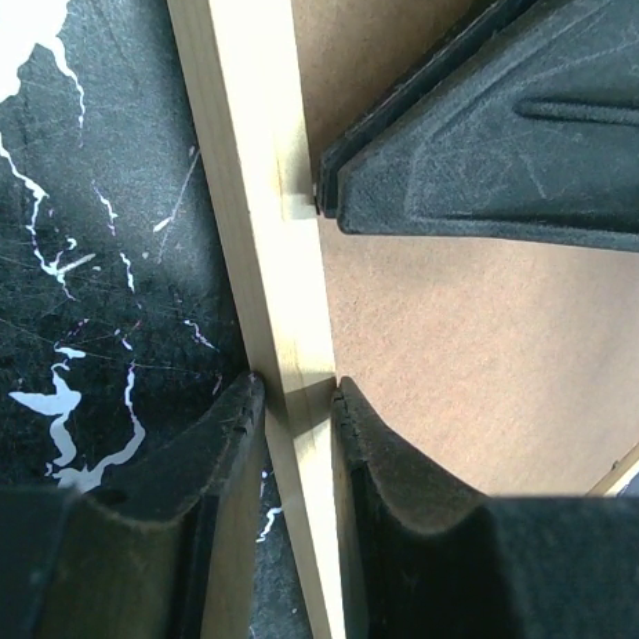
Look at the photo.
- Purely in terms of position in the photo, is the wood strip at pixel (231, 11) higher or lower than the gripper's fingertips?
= higher
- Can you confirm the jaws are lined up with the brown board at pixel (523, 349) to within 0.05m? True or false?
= false
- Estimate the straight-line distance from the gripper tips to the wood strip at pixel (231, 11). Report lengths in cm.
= 9
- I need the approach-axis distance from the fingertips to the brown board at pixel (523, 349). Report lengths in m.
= 0.05
